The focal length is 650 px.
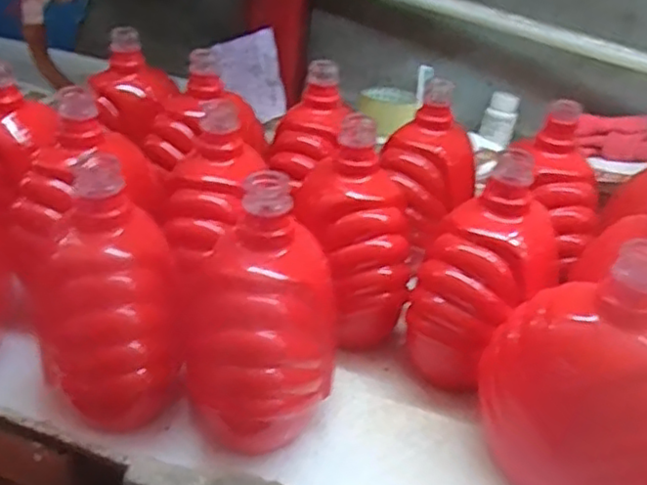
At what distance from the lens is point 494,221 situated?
1.416ft

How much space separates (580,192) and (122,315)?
13.91 inches

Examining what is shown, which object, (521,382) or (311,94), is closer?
(521,382)

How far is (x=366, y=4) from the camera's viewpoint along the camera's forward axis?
0.84 m

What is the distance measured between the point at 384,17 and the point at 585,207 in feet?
1.47

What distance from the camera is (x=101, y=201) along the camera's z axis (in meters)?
0.38

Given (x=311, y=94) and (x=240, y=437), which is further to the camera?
(x=311, y=94)

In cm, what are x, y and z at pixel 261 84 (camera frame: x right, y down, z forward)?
(-7.7, -19.7, 81.3)

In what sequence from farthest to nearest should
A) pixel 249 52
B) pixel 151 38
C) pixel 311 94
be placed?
pixel 151 38 > pixel 249 52 > pixel 311 94

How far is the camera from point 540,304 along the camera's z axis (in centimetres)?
37.5

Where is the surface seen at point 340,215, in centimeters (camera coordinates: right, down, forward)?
(1.2, -1.9, 45.9)

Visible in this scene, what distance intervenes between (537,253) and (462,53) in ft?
1.57

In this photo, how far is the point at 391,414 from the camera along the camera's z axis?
0.45 m

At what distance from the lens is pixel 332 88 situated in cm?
57.0

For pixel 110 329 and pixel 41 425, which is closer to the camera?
pixel 110 329

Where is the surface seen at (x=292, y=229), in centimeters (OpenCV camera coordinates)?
(-1.8, -0.8, 38.2)

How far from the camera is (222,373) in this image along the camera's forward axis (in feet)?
1.24

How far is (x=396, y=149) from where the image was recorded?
21.70 inches

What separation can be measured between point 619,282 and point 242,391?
21.3cm

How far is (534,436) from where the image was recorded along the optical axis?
0.38 meters

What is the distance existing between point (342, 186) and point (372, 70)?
476 mm

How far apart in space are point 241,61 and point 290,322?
1.642ft

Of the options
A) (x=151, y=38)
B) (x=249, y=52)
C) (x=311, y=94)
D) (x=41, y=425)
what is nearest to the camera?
(x=41, y=425)
